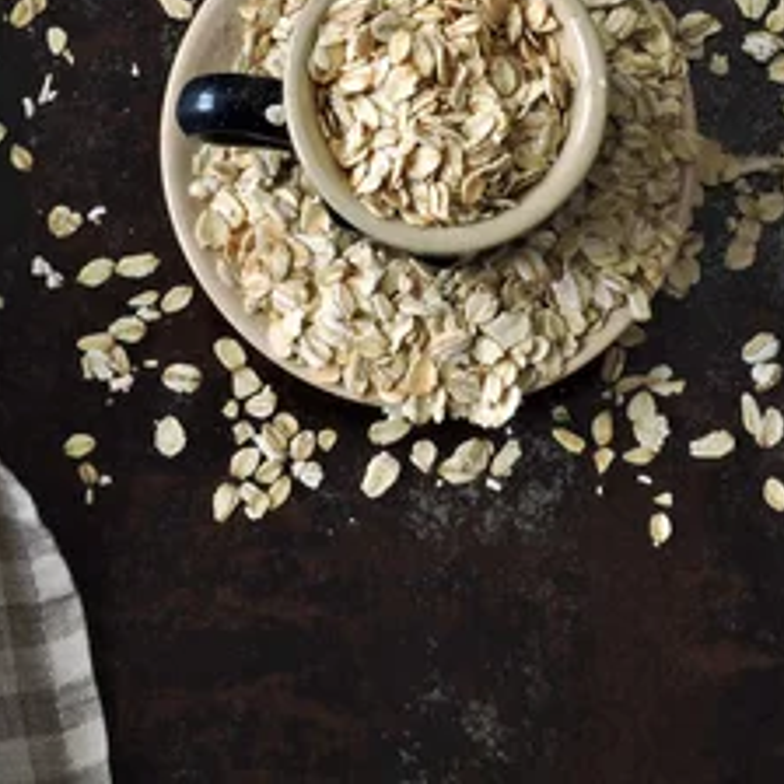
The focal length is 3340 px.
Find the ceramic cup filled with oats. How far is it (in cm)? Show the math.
Position in the image: (428, 92)
Opposite edges: (176, 110), (603, 78)
Apparent size = √((603 − 176)² + (110 − 78)²) = 428 px
Actual size ≈ 8.6 cm
Distance = focal length × actual size ÷ apparent size = 3340 × 8.6 ÷ 428 = 67.1 cm
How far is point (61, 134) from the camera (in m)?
0.73
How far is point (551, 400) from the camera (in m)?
0.71
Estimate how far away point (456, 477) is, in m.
0.71
